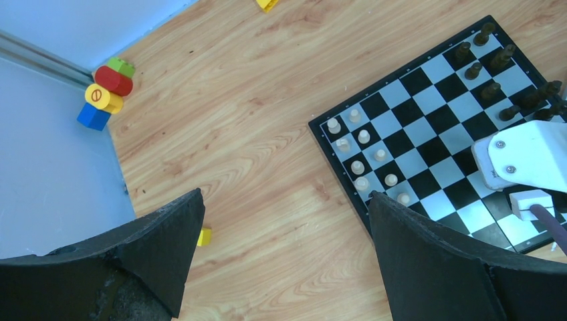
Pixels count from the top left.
[request] Figure out whether pixel (286,235) or pixel (122,237) is nearer the camera.
[reply] Pixel (122,237)
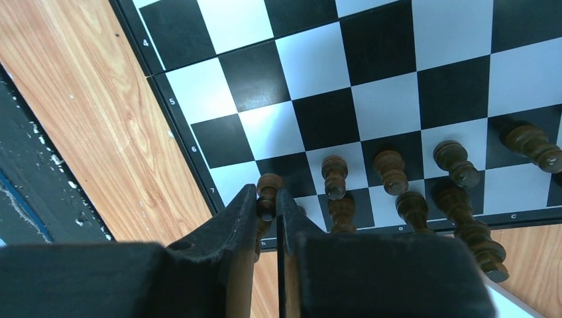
[request] Figure out whether pixel (246,277) or pixel (252,120) is nearer the camera.
[reply] Pixel (246,277)
